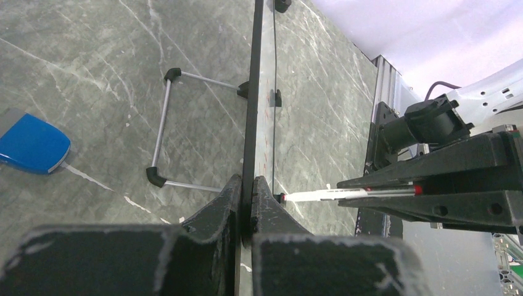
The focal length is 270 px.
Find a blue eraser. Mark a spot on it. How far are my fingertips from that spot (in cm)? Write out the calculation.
Where the fingertips would meet: pixel (249, 181), depth ~ 14.9 cm
Blue eraser: pixel (35, 145), depth ~ 22.4 cm
Ahead = object depth - fingertip depth = 22.4 - 14.9 = 7.5 cm
Right of the fingertips ~ -18.6 cm
Down from the fingertips ~ -2.1 cm
Straight-line distance = sqrt(ahead**2 + right**2 + down**2) = sqrt(7.5**2 + (-18.6)**2 + (-2.1)**2) = 20.2 cm
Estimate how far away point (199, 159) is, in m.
0.323
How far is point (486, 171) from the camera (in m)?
0.184
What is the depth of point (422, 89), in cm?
77.3
